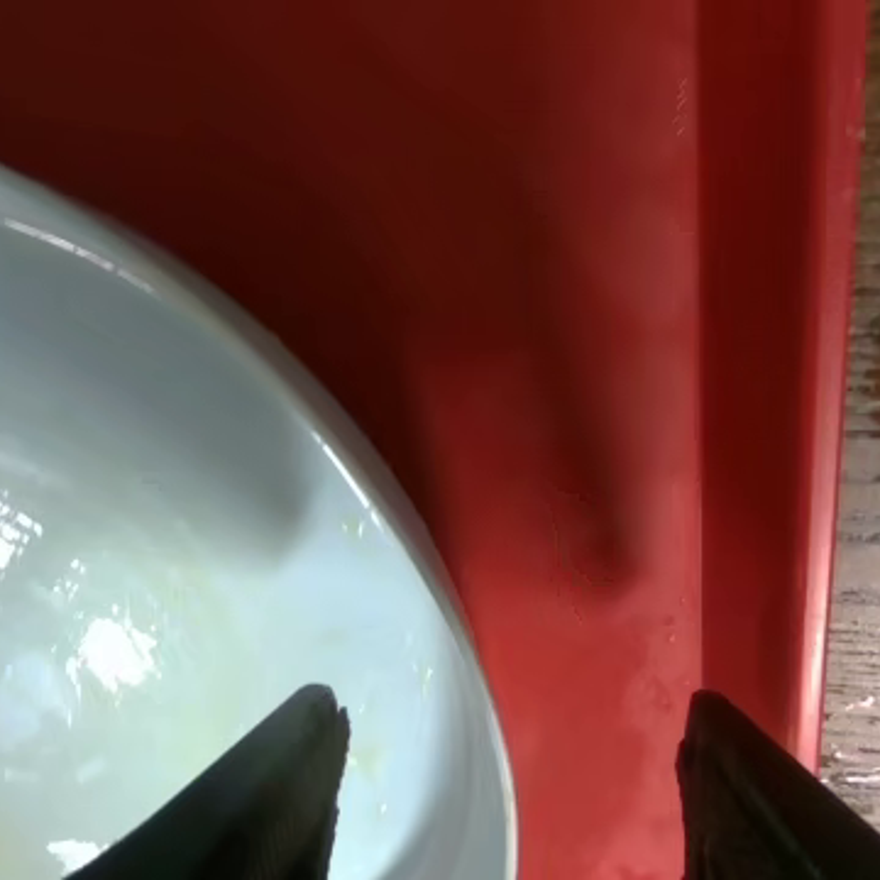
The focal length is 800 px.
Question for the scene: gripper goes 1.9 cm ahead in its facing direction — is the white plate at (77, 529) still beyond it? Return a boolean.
True
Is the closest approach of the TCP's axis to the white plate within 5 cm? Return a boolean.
False
